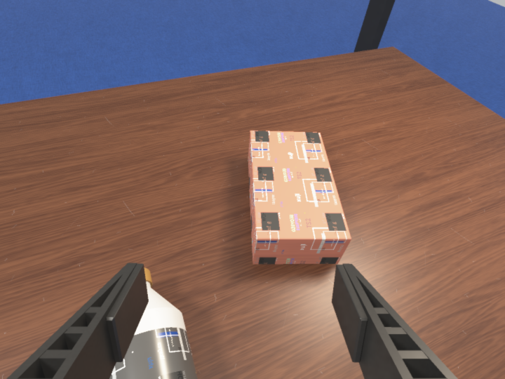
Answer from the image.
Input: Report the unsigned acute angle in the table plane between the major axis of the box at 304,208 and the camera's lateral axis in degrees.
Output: About 88 deg
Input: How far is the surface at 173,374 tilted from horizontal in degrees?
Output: About 35 deg
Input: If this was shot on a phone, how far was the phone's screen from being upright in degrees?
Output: About 48 deg
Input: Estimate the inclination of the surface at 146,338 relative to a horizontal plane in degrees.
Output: About 11 deg
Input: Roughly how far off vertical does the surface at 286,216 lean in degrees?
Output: About 90 deg
